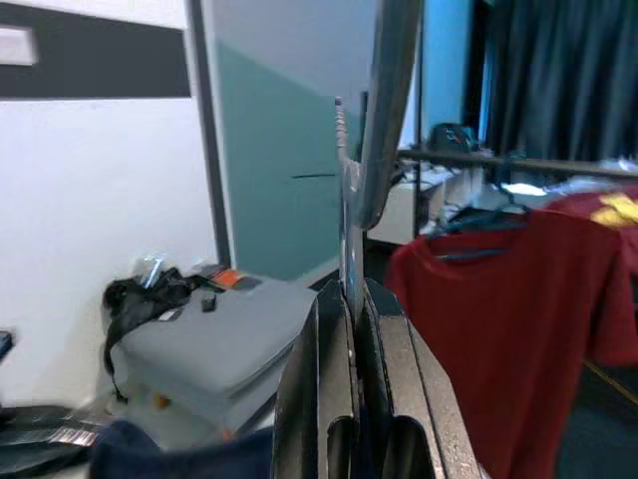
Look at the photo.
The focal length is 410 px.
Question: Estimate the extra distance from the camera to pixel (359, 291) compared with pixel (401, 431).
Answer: 2.2 centimeters

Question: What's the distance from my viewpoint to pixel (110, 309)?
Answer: 118.4 centimeters

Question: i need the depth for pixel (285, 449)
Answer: 6.4 centimeters

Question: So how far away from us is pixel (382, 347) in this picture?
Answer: 7.7 centimeters

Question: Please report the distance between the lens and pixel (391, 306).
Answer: 8.6 centimeters

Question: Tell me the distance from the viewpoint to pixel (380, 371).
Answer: 7.4 centimeters

